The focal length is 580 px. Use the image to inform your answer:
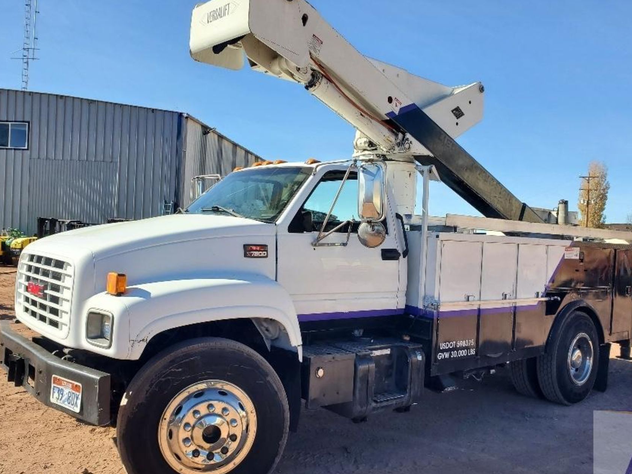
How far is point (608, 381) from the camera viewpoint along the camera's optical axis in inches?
307

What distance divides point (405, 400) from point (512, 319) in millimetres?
1773

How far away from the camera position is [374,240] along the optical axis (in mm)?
4464

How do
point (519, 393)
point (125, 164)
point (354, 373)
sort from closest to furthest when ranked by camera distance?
point (354, 373), point (519, 393), point (125, 164)

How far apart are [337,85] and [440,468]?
138 inches

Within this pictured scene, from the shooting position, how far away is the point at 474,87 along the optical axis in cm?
701

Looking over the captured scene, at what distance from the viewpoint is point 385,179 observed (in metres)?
4.44

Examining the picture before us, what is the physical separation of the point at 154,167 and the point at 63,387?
16.2m

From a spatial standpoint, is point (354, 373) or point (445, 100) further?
point (445, 100)

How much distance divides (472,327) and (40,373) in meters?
3.70

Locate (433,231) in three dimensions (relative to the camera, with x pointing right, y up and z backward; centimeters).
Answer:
(110, 5, -536)

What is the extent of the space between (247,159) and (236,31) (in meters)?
22.3

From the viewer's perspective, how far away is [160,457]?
139 inches

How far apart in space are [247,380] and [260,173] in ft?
6.72

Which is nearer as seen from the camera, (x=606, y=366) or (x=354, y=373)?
(x=354, y=373)

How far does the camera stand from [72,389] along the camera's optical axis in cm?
359

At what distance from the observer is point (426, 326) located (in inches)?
202

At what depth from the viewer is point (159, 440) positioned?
353cm

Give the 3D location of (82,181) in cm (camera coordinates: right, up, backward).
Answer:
(-761, 181, -1909)

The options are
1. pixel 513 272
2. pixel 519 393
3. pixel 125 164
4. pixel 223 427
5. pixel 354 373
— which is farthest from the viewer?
pixel 125 164

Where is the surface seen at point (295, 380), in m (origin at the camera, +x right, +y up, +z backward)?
(-0.15, -1.05, -4.24)

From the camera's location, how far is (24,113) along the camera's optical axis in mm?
19197
